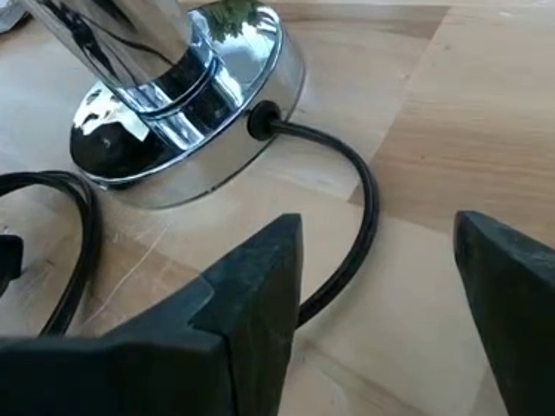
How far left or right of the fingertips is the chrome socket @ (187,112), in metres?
Approximately 0.064 m to the left.

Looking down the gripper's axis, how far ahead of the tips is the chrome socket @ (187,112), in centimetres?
About 6.9 cm along the axis.

